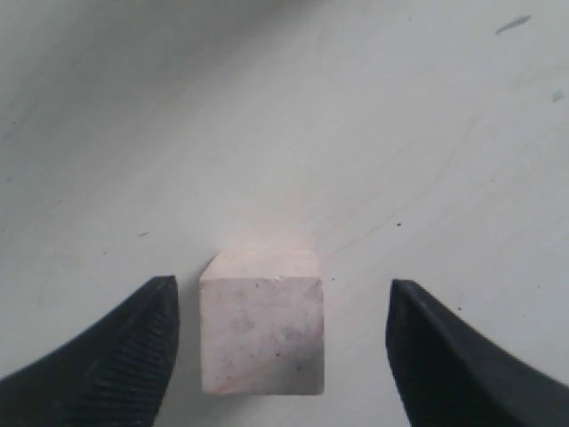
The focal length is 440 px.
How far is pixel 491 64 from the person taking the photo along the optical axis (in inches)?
6.58

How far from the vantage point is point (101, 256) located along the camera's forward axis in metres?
0.18

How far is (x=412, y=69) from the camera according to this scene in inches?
6.61

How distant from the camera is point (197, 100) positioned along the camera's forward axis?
172mm

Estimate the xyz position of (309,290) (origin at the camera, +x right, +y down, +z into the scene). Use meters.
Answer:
(0.008, 0.030, 0.137)

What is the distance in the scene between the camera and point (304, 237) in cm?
17.5

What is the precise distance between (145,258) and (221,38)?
9.2 cm

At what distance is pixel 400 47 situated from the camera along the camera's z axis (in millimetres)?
167

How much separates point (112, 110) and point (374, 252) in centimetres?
11.8

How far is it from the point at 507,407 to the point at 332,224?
113mm

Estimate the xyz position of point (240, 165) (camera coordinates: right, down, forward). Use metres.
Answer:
(-0.017, -0.011, 0.174)

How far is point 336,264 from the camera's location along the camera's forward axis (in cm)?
17.6

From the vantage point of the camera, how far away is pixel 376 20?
0.17m

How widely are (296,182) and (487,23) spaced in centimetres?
9.3

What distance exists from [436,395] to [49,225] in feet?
0.51

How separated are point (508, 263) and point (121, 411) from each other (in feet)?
0.49

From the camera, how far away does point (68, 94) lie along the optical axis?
173 mm

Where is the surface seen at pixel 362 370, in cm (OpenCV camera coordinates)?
(3.2, 7.2, 18.0)

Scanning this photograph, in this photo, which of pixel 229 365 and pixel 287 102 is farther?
pixel 287 102

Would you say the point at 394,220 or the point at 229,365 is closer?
the point at 229,365

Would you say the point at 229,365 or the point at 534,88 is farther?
the point at 534,88
